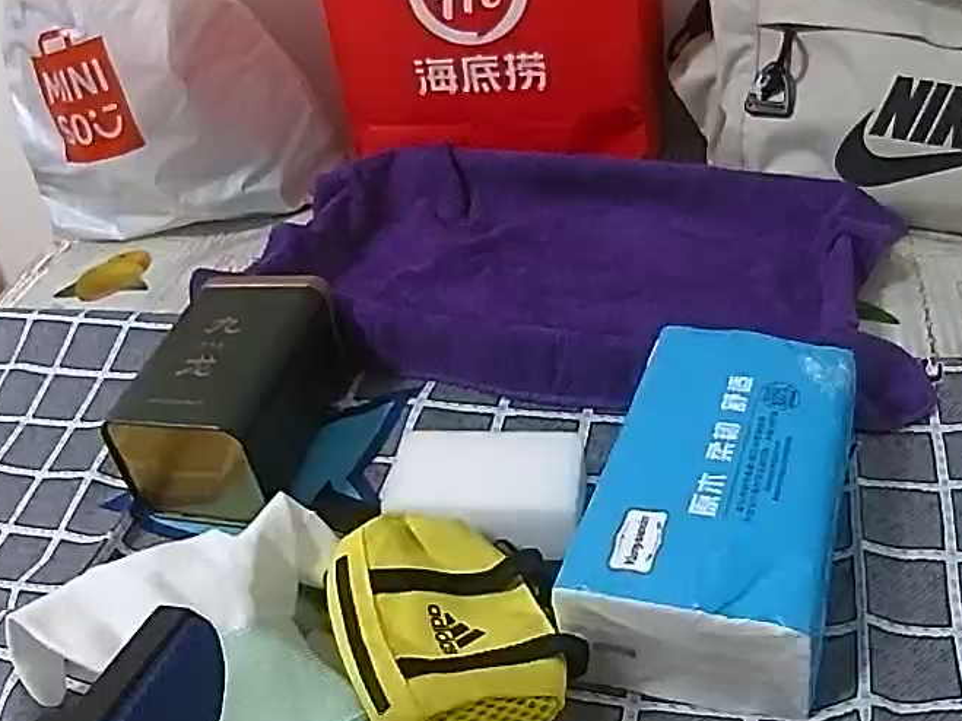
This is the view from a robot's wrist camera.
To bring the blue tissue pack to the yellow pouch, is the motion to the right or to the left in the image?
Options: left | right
left
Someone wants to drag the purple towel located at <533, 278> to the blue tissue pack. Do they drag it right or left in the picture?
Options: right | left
right
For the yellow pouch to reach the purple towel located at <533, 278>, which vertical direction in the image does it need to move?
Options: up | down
up
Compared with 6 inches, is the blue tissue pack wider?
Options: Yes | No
No
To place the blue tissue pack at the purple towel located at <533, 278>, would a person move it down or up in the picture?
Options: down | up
up
